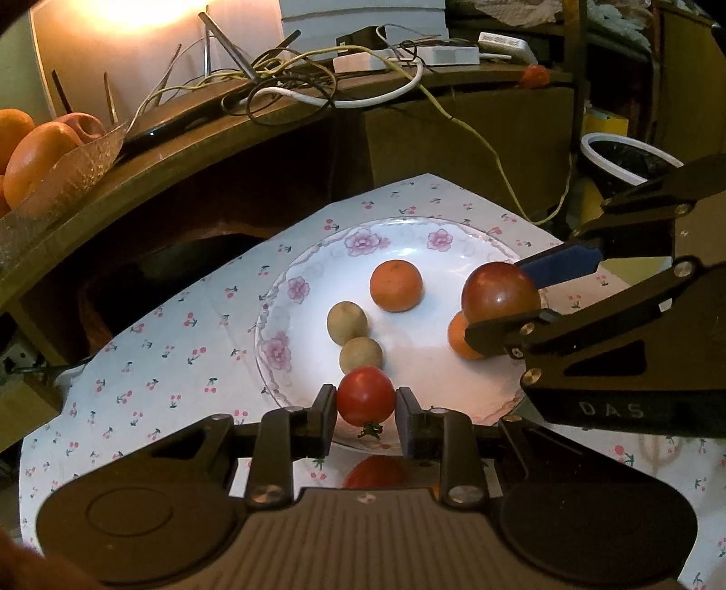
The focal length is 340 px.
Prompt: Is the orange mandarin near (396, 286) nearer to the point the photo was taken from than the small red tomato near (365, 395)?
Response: No

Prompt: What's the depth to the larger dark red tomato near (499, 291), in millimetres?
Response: It's about 147 millimetres away.

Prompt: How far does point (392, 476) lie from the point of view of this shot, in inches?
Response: Looks like 5.8 inches.

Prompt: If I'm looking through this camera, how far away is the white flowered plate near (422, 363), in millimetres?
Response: About 201 millimetres from the camera.

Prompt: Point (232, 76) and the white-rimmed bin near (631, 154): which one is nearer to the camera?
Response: Point (232, 76) is closest.

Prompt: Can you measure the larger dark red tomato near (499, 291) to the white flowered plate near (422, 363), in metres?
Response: Looks like 0.073 metres.

